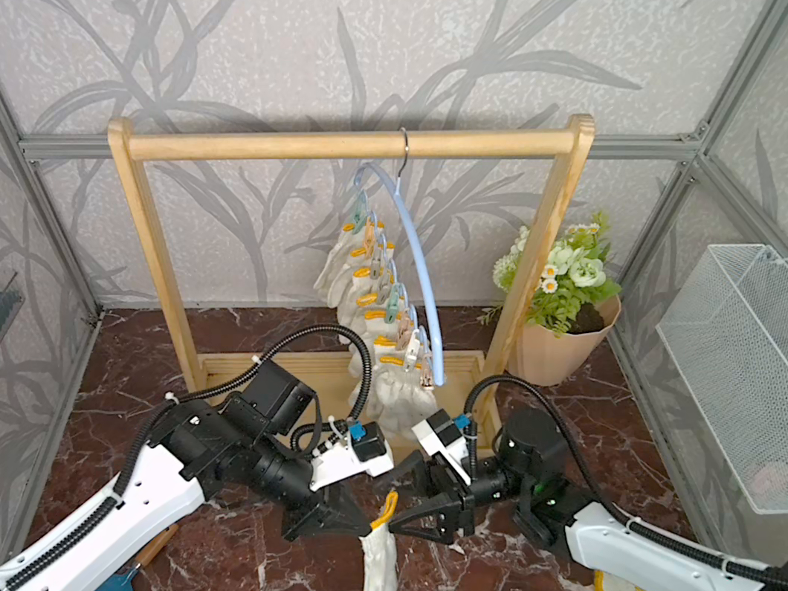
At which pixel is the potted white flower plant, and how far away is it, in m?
(576, 302), 0.858 m
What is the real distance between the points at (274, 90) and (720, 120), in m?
0.743
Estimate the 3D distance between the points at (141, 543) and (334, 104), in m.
0.760
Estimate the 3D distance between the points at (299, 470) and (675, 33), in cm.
87.6
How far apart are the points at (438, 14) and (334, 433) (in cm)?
66.5
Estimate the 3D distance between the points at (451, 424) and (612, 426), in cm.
57.9
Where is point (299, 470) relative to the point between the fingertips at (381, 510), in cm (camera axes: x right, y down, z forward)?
-9.7, -6.5, -7.7
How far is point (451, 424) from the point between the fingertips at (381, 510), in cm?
14.2
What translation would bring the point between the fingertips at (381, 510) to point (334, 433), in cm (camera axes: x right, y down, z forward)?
-5.9, -10.7, -9.2
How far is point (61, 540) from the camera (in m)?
0.421
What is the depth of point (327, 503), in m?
0.568
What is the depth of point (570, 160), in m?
0.623
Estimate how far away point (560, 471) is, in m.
0.643
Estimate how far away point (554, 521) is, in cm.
61.0
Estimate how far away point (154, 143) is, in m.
0.613
